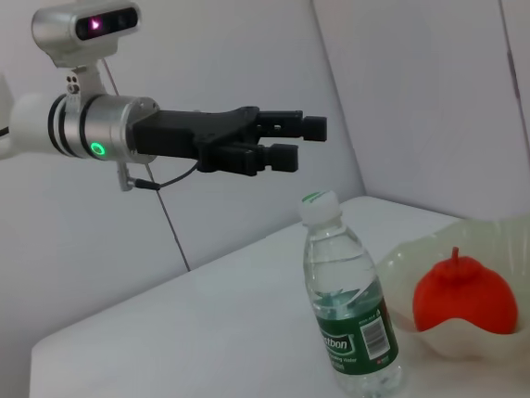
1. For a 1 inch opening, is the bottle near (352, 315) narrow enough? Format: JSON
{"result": false}
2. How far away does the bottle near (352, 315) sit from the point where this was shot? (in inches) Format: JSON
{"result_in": 17.7}
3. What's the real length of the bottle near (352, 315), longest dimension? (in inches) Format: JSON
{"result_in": 7.1}
